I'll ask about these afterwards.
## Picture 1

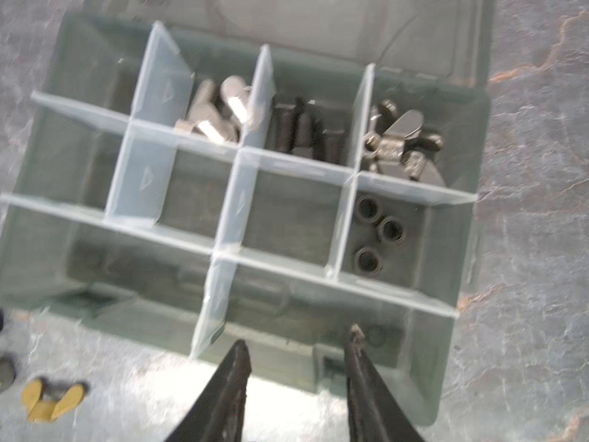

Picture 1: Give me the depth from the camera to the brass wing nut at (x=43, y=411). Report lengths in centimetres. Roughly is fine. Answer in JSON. {"result_cm": 20}
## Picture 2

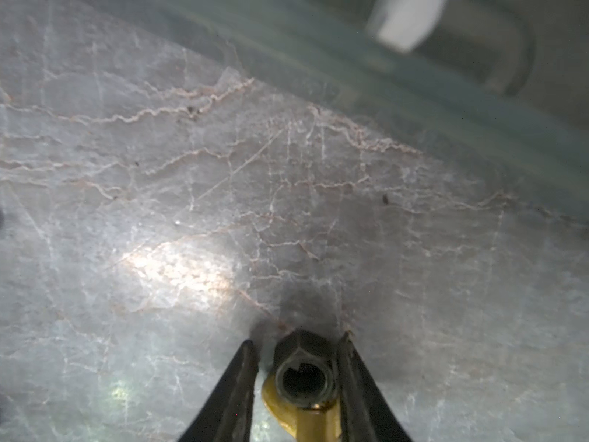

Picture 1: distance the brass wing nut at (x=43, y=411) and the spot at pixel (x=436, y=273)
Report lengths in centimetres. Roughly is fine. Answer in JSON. {"result_cm": 31}
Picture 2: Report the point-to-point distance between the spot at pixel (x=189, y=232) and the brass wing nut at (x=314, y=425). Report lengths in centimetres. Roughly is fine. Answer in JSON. {"result_cm": 8}
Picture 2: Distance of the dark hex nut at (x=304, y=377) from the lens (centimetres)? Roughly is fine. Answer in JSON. {"result_cm": 9}
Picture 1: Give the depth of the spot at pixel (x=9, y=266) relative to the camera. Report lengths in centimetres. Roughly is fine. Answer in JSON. {"result_cm": 17}
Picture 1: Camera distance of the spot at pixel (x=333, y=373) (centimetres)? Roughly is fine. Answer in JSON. {"result_cm": 17}
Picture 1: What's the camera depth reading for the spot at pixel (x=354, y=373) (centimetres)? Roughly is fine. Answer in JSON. {"result_cm": 8}
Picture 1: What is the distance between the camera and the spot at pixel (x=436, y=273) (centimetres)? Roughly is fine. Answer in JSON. {"result_cm": 18}
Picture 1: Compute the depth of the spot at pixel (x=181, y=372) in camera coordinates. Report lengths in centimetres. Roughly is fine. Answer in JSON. {"result_cm": 21}
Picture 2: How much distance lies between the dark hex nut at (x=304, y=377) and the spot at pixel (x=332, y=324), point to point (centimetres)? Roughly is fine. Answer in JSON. {"result_cm": 2}
